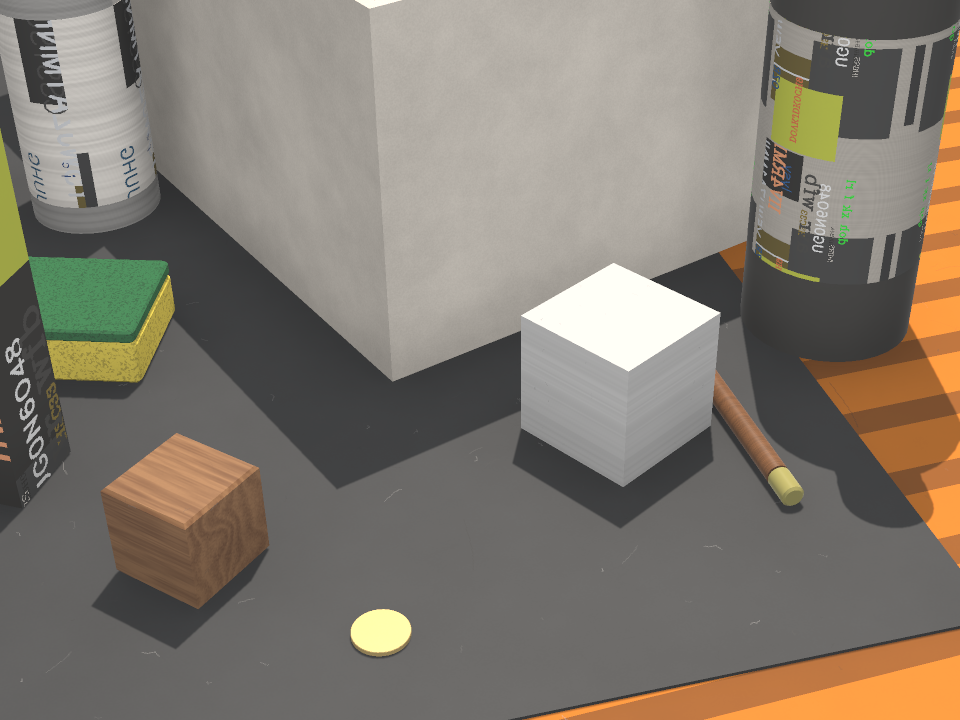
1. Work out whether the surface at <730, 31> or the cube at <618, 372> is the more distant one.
surface at <730, 31>
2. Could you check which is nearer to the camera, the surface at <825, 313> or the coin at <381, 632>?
coin at <381, 632>
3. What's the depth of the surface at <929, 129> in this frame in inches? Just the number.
23.9
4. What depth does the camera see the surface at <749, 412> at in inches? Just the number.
24.8
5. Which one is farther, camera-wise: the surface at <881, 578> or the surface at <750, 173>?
surface at <750, 173>
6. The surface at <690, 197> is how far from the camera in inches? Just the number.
27.9
